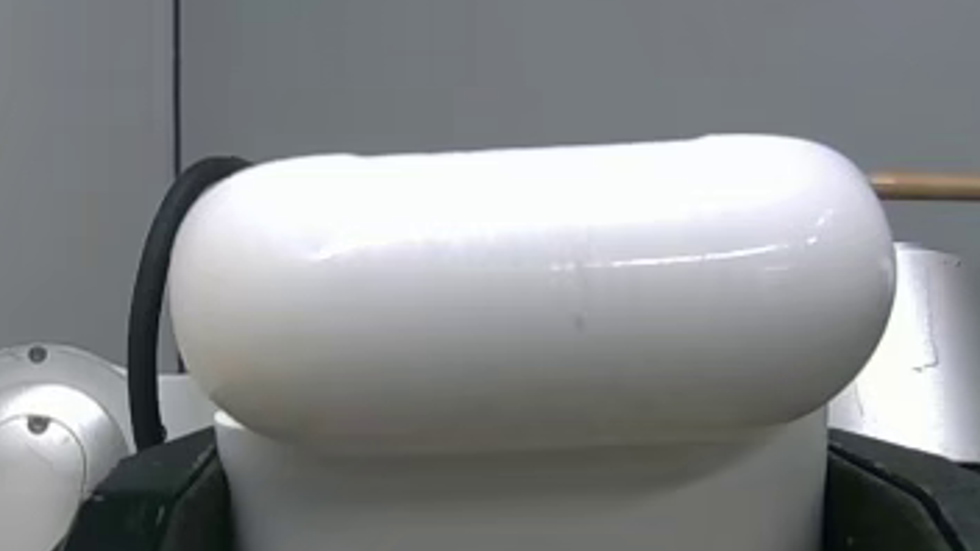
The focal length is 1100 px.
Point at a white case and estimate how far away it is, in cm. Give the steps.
Pixel: (527, 488)
Edges: (224, 460), (824, 430)
Size in pixels = √((824 - 224)² + (460 - 430)²) = 601 px
Real size ≈ 4.7 cm
Depth = focal length × real size / size in pixels = 1100 × 4.7 / 601 = 8.6 cm
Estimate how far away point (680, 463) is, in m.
0.084
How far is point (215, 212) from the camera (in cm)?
7.6
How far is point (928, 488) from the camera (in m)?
0.079
